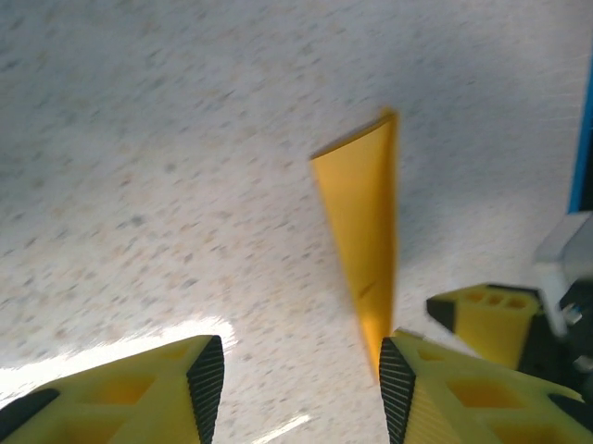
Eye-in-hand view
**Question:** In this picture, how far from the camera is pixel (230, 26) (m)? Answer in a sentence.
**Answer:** The z-distance from the camera to pixel (230, 26) is 0.164 m.

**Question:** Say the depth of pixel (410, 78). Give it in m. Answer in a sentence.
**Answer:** Measured from the camera, pixel (410, 78) is 0.248 m away.

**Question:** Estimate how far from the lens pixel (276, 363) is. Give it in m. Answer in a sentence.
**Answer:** In camera coordinates, pixel (276, 363) has a depth of 0.211 m.

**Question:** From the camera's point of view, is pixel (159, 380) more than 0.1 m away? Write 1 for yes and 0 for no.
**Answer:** 0

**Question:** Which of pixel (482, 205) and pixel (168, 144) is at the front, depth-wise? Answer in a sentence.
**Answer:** Depth-wise, of pixel (482, 205) and pixel (168, 144), the nearer is pixel (168, 144).

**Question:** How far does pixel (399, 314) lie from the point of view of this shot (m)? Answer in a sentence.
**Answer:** The camera's distance to pixel (399, 314) comes out to 0.282 m.

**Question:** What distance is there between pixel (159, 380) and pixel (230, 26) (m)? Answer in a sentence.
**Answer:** Going straight from pixel (159, 380) to pixel (230, 26) covers 0.153 m.

